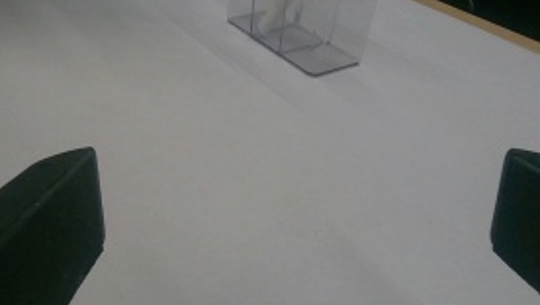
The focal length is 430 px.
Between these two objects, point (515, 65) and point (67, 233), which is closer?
point (67, 233)

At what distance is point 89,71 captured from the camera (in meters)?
0.297

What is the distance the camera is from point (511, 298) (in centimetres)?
19.5

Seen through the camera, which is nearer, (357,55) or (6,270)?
(6,270)

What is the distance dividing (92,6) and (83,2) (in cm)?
1.2

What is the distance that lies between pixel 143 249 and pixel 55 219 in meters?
0.122

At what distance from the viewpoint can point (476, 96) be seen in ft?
1.135

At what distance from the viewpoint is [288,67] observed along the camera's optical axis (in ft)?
1.124

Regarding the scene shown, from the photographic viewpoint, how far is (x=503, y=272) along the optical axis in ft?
0.675

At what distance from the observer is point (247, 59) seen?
34.4 cm

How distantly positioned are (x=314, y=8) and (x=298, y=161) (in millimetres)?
128

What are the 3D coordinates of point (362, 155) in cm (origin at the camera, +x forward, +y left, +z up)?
(26.3, -5.7, -0.2)

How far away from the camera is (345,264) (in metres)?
0.196

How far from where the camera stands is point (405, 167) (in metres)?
0.260

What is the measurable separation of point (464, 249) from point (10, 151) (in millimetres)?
240

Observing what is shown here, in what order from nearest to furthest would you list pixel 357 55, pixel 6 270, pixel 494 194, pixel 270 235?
pixel 6 270
pixel 270 235
pixel 494 194
pixel 357 55

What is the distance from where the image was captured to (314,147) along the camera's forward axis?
0.860 feet

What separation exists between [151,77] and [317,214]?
0.162 metres

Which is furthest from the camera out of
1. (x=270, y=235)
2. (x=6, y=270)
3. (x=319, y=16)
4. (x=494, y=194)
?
(x=319, y=16)

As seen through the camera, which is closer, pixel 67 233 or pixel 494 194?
pixel 67 233

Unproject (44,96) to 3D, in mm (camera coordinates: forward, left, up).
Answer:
(265, 146, 36)

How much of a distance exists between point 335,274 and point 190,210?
7.4 centimetres

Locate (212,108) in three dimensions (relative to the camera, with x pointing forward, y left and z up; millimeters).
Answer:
(280, 39, 29)
